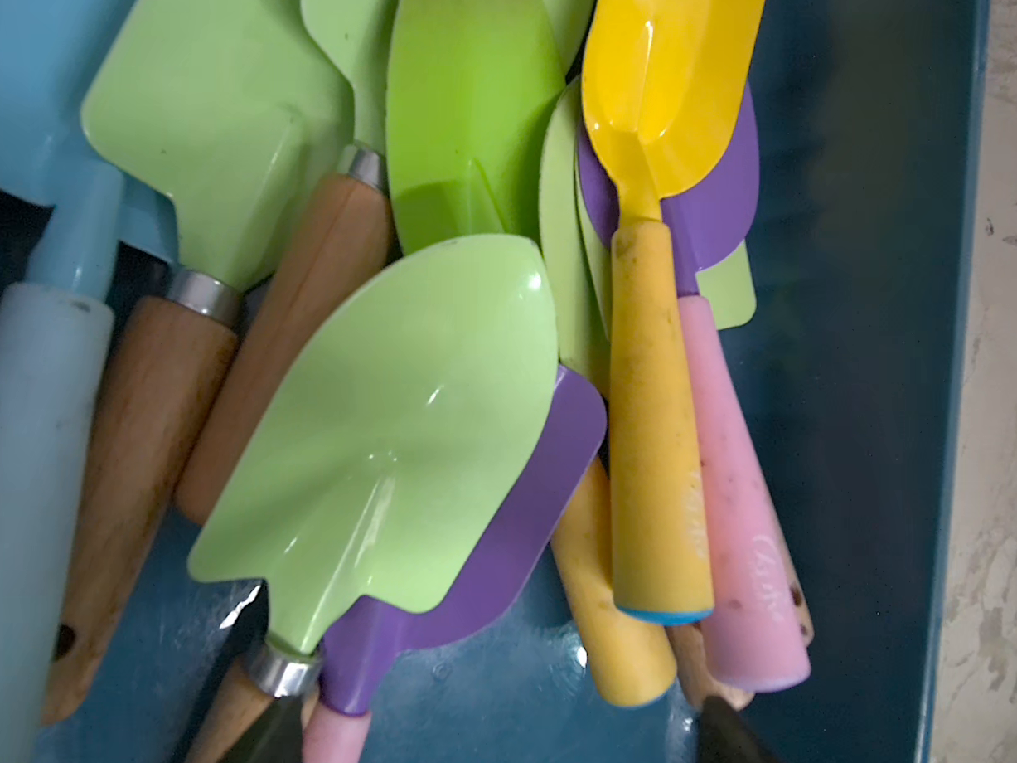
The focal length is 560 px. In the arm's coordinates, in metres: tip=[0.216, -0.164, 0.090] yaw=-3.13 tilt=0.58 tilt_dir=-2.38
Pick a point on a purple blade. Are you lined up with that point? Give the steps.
Purple blade: pixel (376, 631)
Spot straight below the gripper: (410, 544)
Error right in the picture ~ -0.008 m
Error up in the picture ~ -0.023 m
Picture right, in the arm's axes = (cos(yaw), sin(yaw)) = (cos(-3.13), sin(-3.13)) = (-1.000, -0.012)
Picture up, in the arm's axes = (-sin(yaw), cos(yaw)) = (0.012, -1.000)
Move = error right * picture right + error up * picture up = -0.008 * (-1.000, -0.012) + (-0.023) * (0.012, -1.000) = (0.008, 0.023) m
Target = tip + move = (0.216, -0.164) + (0.008, 0.023) = (0.224, -0.141) m
Distance to move = sqrt(0.008**2 + 0.023**2) = 0.024 m
Lined up (within 0.02 m)? 0.024 >= 0.02, so no
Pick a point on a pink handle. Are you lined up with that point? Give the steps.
Pink handle: pixel (757, 658)
Spot straight below the gripper: (410, 544)
Error right in the picture ~ 0.076 m
Error up in the picture ~ -0.024 m
Picture right, in the arm's axes = (cos(yaw), sin(yaw)) = (cos(-3.13), sin(-3.13)) = (-1.000, -0.012)
Picture up, in the arm's axes = (-sin(yaw), cos(yaw)) = (0.012, -1.000)
Move = error right * picture right + error up * picture up = 0.076 * (-1.000, -0.012) + (-0.024) * (0.012, -1.000) = (-0.076, 0.023) m
Target = tip + move = (0.216, -0.164) + (-0.076, 0.023) = (0.140, -0.141) m
Distance to move = sqrt((-0.076)**2 + 0.023**2) = 0.079 m
Lined up (within 0.02 m)? 0.079 >= 0.02, so no
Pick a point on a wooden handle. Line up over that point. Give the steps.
Wooden handle: pixel (343, 240)
Spot straight below the gripper: (410, 544)
Error right in the picture ~ -0.017 m
Error up in the picture ~ 0.074 m
Picture right, in the arm's axes = (cos(yaw), sin(yaw)) = (cos(-3.13), sin(-3.13)) = (-1.000, -0.012)
Picture up, in the arm's axes = (-sin(yaw), cos(yaw)) = (0.012, -1.000)
Move = error right * picture right + error up * picture up = -0.017 * (-1.000, -0.012) + 0.074 * (0.012, -1.000) = (0.018, -0.074) m
Target = tip + move = (0.216, -0.164) + (0.018, -0.074) = (0.234, -0.238) m
Distance to move = sqrt(0.018**2 + (-0.074)**2) = 0.076 m
Lined up to begin with (within 0.02 m)? 0.076 >= 0.02, so no
